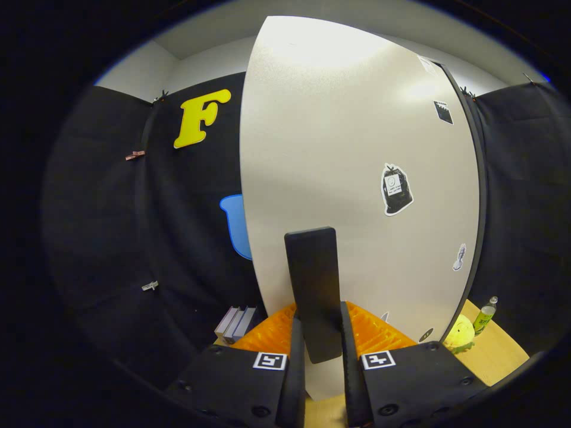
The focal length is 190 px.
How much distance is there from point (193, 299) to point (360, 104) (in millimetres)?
941

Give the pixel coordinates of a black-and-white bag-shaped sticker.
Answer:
(397, 190)

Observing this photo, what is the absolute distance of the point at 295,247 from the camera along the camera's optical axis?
109 millimetres

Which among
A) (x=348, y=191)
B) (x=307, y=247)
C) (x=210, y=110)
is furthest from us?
(x=210, y=110)

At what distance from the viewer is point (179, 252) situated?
71.2 cm

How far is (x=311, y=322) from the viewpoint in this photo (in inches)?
4.40

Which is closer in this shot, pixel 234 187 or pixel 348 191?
pixel 348 191

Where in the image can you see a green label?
[485,316]

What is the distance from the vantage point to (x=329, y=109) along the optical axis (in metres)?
0.13

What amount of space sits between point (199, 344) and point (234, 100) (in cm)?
133.5

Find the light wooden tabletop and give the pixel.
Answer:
(499, 356)

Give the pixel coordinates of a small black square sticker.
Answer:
(443,112)

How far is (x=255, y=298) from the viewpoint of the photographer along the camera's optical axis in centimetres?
71.6

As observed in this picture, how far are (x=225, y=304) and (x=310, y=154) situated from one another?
819mm

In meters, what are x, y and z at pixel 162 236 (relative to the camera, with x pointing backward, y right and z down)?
(-0.707, -0.536, 0.101)

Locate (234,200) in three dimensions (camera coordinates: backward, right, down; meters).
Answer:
(-0.695, -0.187, -0.056)

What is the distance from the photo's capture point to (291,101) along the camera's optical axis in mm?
129

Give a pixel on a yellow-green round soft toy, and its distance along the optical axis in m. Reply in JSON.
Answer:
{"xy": [458, 333], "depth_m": 0.251}

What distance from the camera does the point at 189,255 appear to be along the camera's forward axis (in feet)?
2.33

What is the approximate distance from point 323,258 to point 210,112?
84.2 centimetres

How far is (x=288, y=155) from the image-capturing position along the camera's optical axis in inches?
5.20

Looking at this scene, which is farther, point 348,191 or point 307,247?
point 348,191
